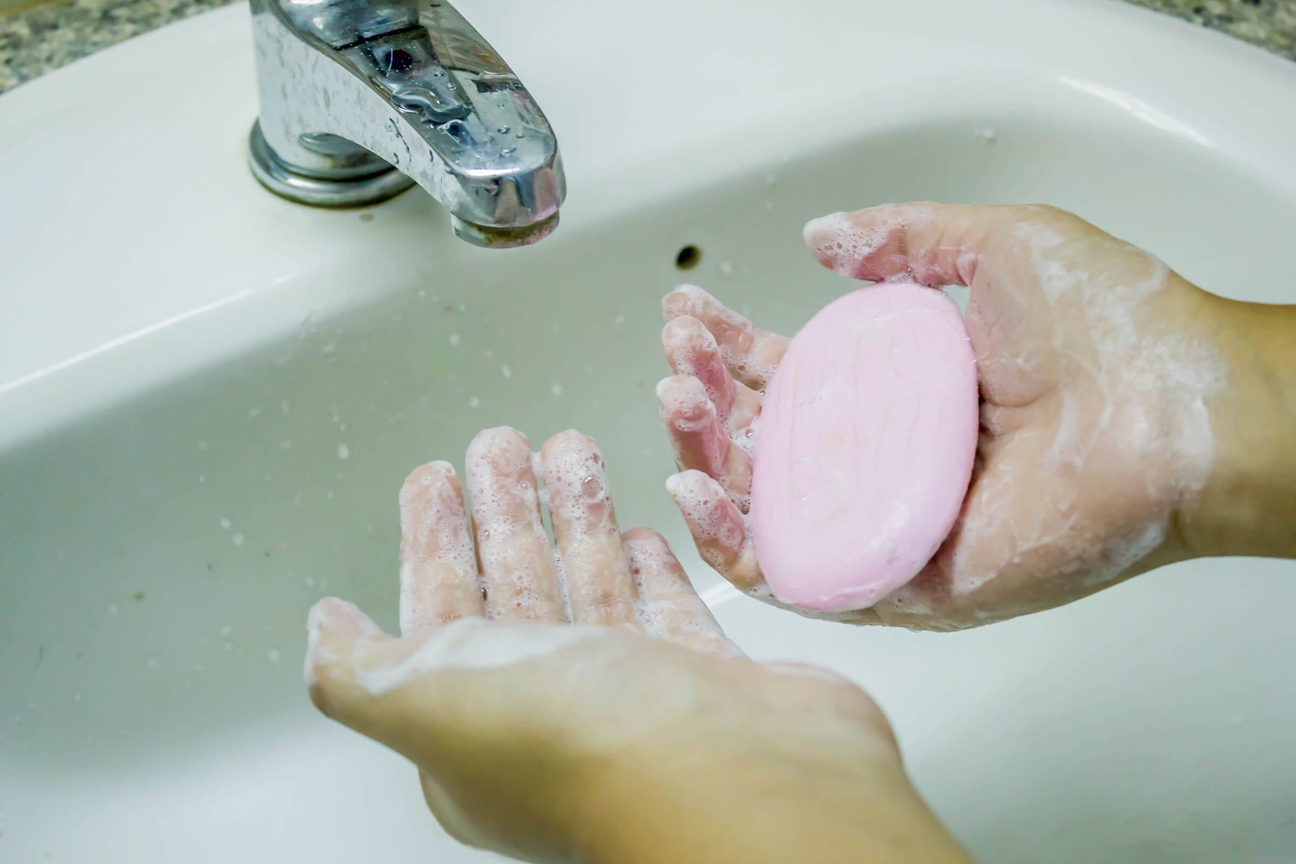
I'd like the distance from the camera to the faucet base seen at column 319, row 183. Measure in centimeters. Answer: 48.1cm.
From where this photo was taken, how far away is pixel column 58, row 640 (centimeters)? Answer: 48.6cm.
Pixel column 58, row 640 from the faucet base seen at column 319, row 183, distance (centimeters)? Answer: 16.8cm.
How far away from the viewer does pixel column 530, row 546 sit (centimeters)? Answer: 46.7cm.
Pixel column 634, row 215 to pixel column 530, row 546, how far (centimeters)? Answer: 12.0cm.
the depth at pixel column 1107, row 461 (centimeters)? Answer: 43.6cm.
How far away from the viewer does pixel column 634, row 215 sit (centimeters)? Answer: 51.1cm.
